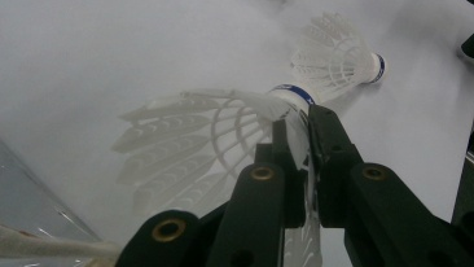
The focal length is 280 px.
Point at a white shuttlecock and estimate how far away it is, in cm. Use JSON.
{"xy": [336, 64], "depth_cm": 23.0}
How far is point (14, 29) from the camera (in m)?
0.17
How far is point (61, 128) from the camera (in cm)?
15.0
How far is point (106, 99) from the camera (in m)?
0.17
